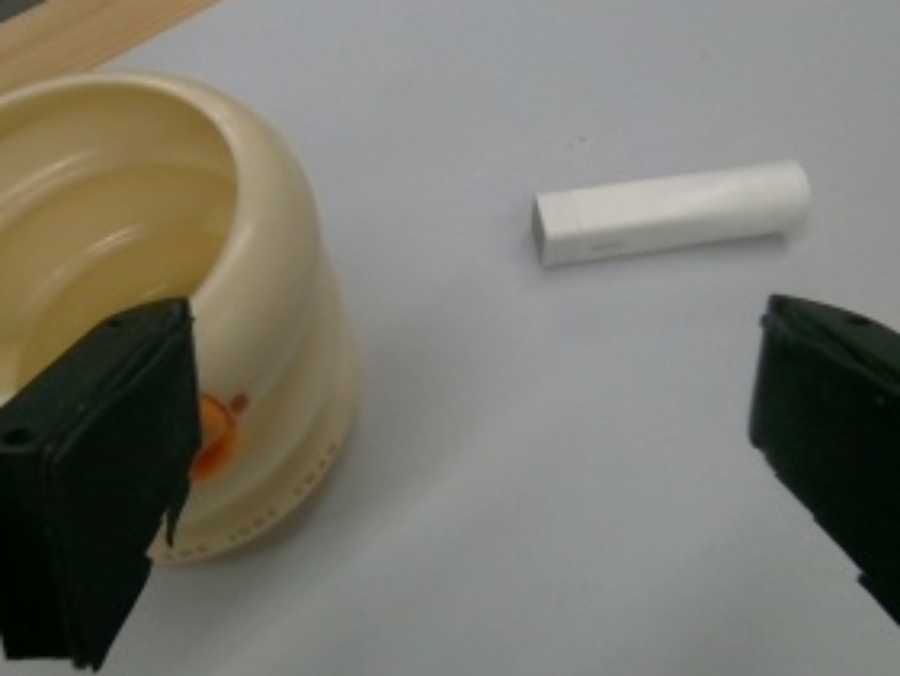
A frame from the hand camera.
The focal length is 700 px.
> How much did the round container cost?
Can't tell from the photo
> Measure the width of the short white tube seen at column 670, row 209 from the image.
~2.4 centimeters
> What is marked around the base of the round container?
Small raised or printed lettering
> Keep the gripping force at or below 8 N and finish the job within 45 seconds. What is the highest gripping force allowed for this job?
8 N
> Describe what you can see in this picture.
A cream-coloured round container and a slim white object sit on a pale surface, with two dark gripper fingers at the sides.
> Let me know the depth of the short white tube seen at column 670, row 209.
~23.0 centimeters
